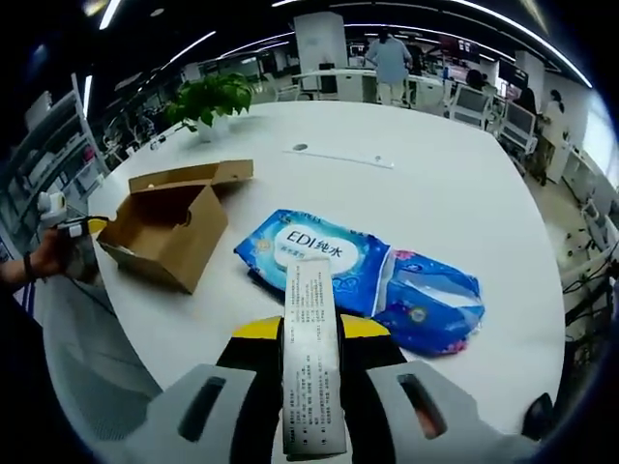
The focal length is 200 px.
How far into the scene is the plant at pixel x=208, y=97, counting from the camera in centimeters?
55.4 cm
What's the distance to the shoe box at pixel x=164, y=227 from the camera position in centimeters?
37.6 cm
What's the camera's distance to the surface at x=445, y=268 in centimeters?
18.5 cm
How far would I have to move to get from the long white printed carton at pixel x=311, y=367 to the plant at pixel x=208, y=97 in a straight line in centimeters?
80.6 cm
